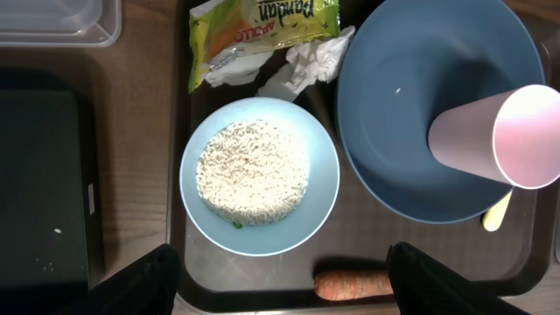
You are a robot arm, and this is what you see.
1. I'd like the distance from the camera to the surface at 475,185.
0.266 m, roughly.
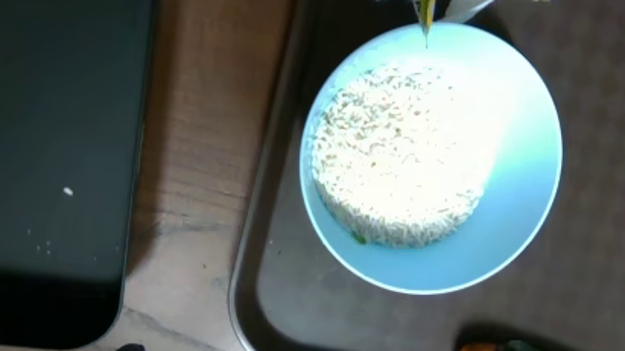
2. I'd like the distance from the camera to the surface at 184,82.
0.245 m, roughly.
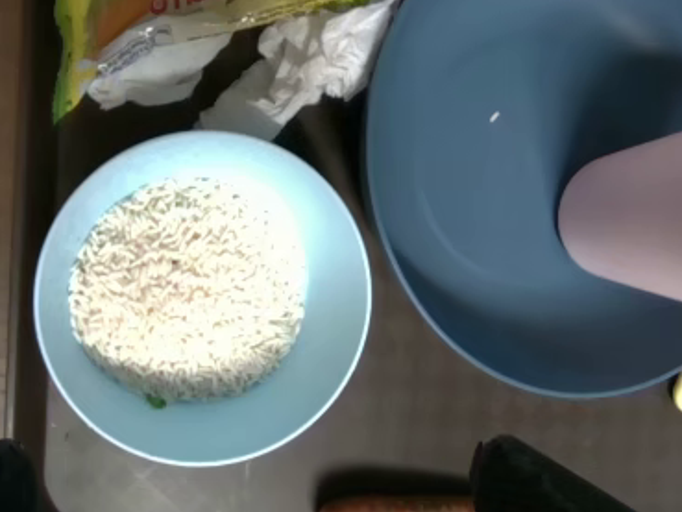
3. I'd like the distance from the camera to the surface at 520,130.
0.297 m, roughly.
